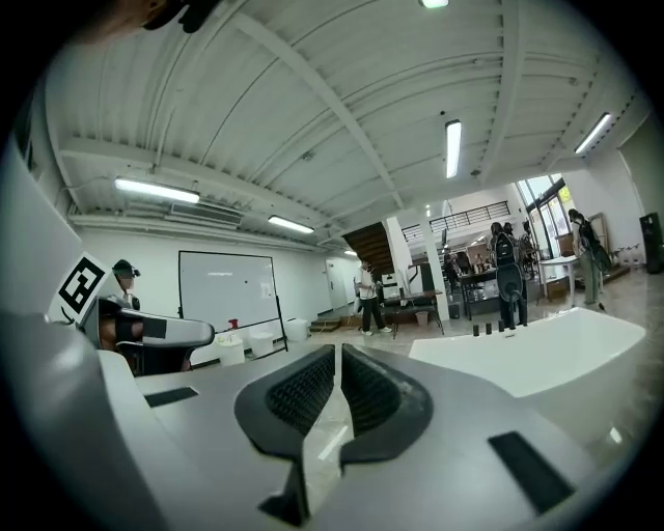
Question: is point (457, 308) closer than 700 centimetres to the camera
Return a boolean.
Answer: True

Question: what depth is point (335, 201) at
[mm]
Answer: It's roughly 3277 millimetres from the lens.

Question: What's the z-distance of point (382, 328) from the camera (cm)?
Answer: The camera is 328.6 centimetres from point (382, 328).

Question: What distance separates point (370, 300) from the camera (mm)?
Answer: Around 3290 millimetres.

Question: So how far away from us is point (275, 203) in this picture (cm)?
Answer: 262.7 centimetres or so.

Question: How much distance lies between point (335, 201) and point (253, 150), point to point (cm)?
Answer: 194.8 centimetres or so.

